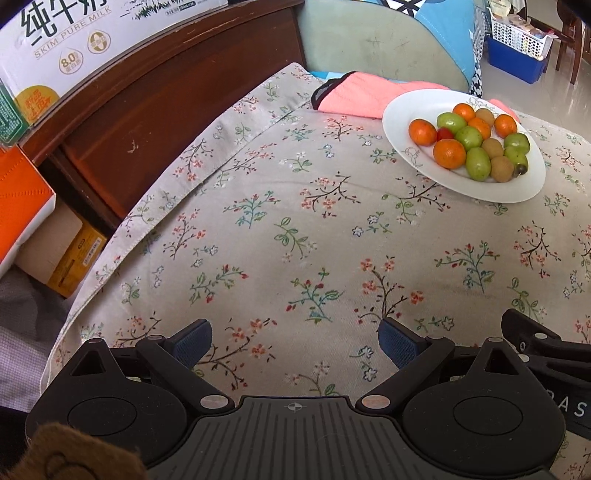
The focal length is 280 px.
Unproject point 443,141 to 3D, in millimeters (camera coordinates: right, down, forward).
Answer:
(140, -108, 220)

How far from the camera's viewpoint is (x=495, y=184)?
0.209 m

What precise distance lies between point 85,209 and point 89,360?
0.375m

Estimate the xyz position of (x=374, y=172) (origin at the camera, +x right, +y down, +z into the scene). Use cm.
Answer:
(7.7, -8.2, 25.5)

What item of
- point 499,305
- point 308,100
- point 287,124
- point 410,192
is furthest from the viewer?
point 308,100

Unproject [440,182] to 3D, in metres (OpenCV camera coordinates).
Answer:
(0.129, -0.065, 0.216)

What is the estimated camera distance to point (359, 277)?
0.657 feet

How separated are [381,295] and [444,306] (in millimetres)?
47

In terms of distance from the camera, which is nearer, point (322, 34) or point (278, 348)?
point (278, 348)

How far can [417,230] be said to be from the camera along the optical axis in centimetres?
21.1

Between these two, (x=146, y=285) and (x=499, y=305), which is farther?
(x=146, y=285)

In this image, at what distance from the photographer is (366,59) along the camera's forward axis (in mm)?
390

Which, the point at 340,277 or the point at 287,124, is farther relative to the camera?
the point at 287,124

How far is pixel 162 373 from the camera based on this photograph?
0.232 feet

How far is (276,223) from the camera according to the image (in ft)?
0.797

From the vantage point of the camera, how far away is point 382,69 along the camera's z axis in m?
0.392

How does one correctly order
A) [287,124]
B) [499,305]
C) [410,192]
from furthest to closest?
1. [287,124]
2. [410,192]
3. [499,305]

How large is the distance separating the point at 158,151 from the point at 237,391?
27.2 cm

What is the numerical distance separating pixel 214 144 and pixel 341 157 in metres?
0.155

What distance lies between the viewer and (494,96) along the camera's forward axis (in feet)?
2.888

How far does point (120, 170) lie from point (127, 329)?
0.171 m

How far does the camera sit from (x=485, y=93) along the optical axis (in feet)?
2.949

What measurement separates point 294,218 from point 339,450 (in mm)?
211
